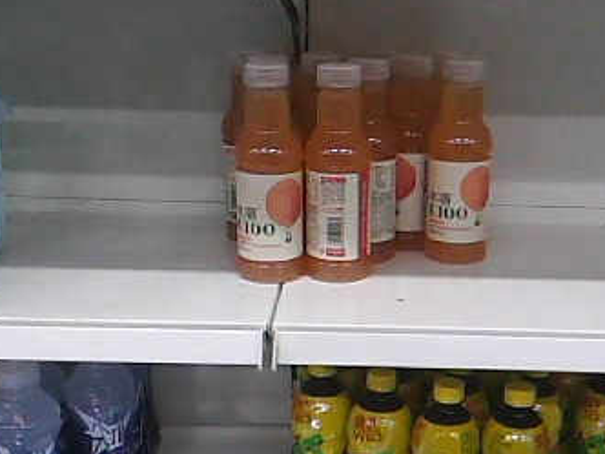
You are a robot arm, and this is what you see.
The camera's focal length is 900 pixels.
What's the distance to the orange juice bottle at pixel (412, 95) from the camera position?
36 in
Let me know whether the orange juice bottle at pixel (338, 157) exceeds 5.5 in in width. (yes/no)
no
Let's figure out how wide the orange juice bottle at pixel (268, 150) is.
2 in
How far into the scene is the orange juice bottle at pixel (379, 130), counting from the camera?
34 in
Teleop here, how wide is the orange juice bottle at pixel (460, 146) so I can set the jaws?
2 in
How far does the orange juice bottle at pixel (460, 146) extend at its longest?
8 in
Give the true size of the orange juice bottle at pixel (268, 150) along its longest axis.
8 in
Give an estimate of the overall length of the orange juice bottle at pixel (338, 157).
8 in
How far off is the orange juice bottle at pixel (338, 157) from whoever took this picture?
32 in
